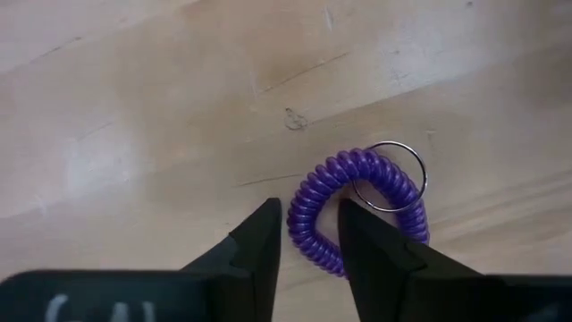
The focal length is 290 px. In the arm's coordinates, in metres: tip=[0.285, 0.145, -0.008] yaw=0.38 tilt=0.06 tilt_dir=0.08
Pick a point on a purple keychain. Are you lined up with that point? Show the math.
Purple keychain: pixel (306, 204)
Where the gripper would land: (315, 214)
Error right in the image ≈ -0.006 m
Error up in the image ≈ 0.012 m
Image right, in the arm's axes = (cos(yaw), sin(yaw)) = (cos(0.38), sin(0.38)) = (0.929, 0.371)
Image up, in the arm's axes = (-sin(yaw), cos(yaw)) = (-0.371, 0.929)
Move = error right × image right + error up × image up = -0.006 × (0.929, 0.371) + 0.012 × (-0.371, 0.929) = (-0.010, 0.009) m
Goal = tip + move = (0.285, 0.145) + (-0.010, 0.009) = (0.275, 0.154) m
Length of the move = √((-0.010)² + 0.009²) = 0.013 m
Lined up (within 0.02 m)? 0.013 < 0.02, so yes
